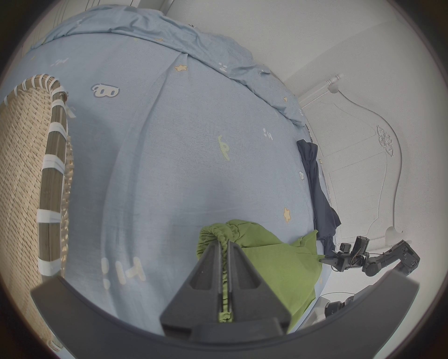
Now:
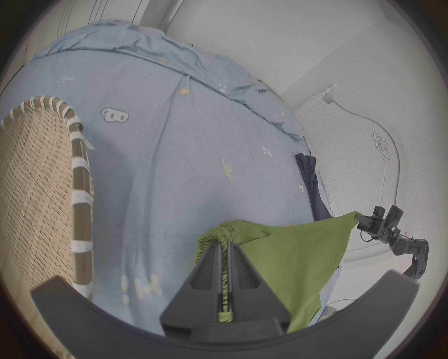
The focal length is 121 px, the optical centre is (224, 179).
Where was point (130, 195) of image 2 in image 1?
[114, 170]
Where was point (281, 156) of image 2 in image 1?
[282, 140]
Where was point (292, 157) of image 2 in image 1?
[293, 143]
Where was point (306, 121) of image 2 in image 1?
[309, 109]
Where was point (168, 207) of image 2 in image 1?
[155, 183]
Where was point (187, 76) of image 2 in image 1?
[186, 54]
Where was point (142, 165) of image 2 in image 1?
[129, 139]
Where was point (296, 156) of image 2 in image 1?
[297, 142]
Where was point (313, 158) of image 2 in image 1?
[315, 146]
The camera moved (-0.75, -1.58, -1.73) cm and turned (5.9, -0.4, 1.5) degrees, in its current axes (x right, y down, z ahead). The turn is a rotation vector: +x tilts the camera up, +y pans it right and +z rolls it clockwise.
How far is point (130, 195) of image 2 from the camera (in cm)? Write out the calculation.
In image 1: (114, 170)
Lens distortion: too large to triangulate
Depth by eye ≈ 12.7 cm
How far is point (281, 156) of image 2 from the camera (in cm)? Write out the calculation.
In image 1: (282, 140)
Lens distortion: too large to triangulate
Depth by eye ≈ 44.5 cm
